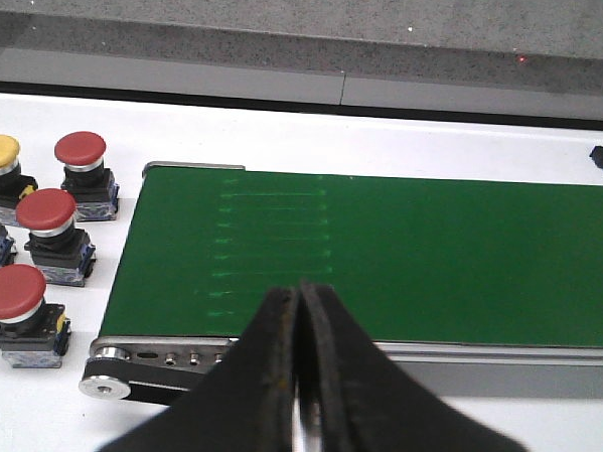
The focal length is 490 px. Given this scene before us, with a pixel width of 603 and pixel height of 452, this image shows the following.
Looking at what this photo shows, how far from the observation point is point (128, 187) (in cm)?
46.3

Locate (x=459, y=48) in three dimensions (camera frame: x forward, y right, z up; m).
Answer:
(0.505, 0.162, 0.182)

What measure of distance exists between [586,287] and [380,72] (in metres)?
0.30

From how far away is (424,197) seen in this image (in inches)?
15.35

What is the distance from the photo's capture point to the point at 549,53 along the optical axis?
0.51 m

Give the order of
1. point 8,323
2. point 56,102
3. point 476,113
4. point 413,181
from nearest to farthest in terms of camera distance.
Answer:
point 8,323
point 413,181
point 56,102
point 476,113

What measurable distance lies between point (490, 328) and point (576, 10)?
0.48m

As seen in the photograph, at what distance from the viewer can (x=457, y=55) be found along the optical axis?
51.3 cm

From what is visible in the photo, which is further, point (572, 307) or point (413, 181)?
point (413, 181)

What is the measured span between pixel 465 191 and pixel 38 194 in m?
0.32

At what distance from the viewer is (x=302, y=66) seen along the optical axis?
52.4cm

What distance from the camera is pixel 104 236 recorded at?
16.65 inches

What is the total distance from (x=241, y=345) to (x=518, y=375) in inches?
13.42

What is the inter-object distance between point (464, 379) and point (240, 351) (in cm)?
32.1

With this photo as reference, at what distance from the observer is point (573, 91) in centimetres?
55.3

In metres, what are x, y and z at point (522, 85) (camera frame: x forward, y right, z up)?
(0.545, 0.244, 0.155)

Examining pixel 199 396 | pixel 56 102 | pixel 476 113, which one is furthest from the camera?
pixel 476 113

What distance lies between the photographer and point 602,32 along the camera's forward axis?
0.56 m

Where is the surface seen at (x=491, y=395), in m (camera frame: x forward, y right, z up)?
(0.360, 0.135, -0.119)

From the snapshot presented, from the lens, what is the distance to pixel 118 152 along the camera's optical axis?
0.49 m

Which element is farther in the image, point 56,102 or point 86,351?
point 56,102

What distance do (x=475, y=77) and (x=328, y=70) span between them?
0.525ft

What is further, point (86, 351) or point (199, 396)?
point (86, 351)
